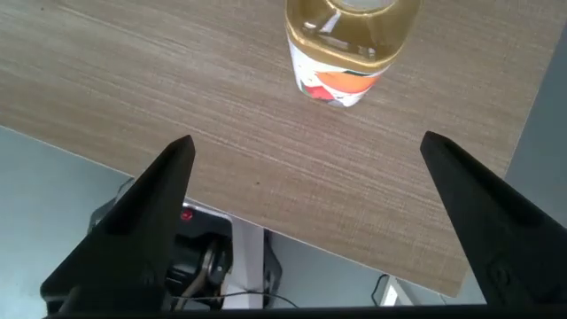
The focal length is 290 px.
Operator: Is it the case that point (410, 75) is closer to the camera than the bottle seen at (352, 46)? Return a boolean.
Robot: False
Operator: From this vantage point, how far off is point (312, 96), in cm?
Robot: 25.4 centimeters
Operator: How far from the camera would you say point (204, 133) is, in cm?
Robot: 27.7 centimeters
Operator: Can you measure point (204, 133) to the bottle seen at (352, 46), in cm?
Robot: 17.6 centimeters
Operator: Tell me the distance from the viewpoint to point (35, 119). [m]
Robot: 0.288 meters
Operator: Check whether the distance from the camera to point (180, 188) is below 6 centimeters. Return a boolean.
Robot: False
